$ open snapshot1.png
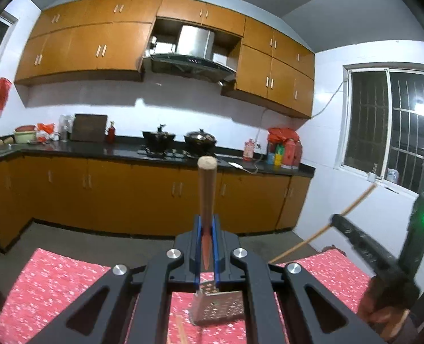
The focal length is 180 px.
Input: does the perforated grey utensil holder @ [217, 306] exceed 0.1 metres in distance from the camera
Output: Yes.
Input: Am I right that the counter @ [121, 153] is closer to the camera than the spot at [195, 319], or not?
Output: No.
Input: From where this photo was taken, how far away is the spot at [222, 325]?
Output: 0.29 metres.
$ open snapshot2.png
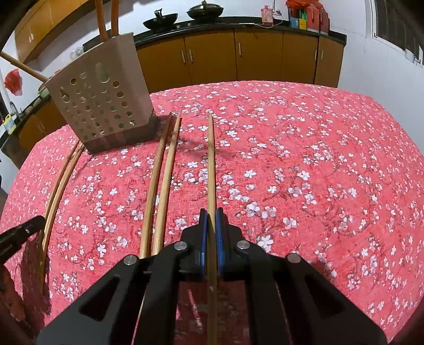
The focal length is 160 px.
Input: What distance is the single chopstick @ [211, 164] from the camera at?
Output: 0.16 metres.
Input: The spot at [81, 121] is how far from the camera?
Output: 0.17 metres.
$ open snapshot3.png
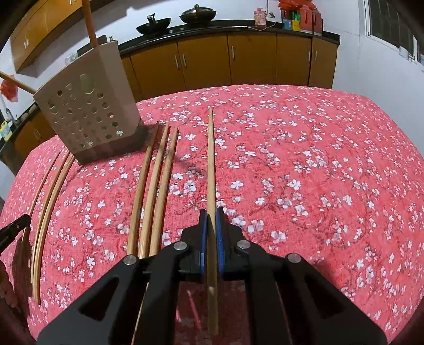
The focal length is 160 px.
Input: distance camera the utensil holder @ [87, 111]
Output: 0.15 metres.
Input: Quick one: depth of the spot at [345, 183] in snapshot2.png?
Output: 0.13 metres.
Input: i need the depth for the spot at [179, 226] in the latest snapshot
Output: 0.13 metres.
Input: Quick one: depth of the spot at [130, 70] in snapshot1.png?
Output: 1.23 metres.
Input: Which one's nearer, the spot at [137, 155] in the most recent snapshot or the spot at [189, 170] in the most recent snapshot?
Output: The spot at [189, 170] in the most recent snapshot.
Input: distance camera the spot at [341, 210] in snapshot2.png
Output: 0.12 metres.
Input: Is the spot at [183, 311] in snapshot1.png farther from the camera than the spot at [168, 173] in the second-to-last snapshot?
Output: Yes.
